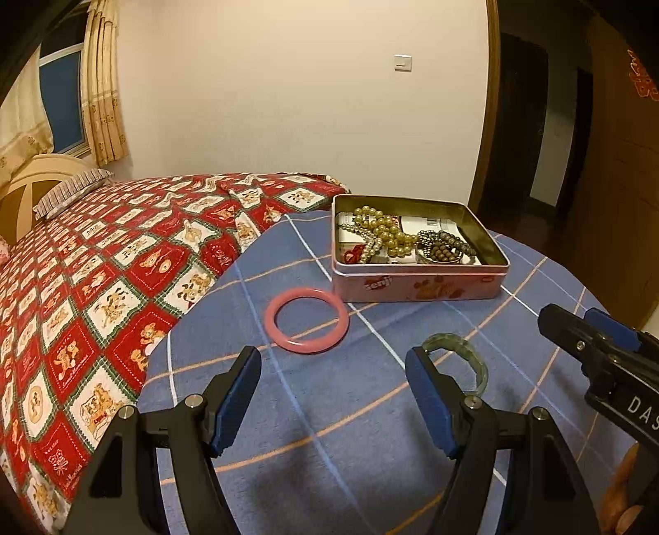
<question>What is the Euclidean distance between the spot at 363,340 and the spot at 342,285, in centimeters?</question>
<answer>Straight-line distance, the spot at 363,340 to the spot at 342,285: 5.6 centimeters.</answer>
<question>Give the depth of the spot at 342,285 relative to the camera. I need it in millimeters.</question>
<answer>Measured from the camera, the spot at 342,285 is 239 millimeters away.</answer>
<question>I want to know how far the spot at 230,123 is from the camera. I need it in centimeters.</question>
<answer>The estimated depth of the spot at 230,123 from the camera is 137.3 centimeters.</answer>
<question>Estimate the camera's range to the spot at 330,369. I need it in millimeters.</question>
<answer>From the lens, the spot at 330,369 is about 196 millimeters away.</answer>
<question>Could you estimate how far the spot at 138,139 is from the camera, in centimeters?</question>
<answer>Seen from the camera, the spot at 138,139 lies at a depth of 138.4 centimeters.</answer>
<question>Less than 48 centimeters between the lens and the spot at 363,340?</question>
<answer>yes</answer>
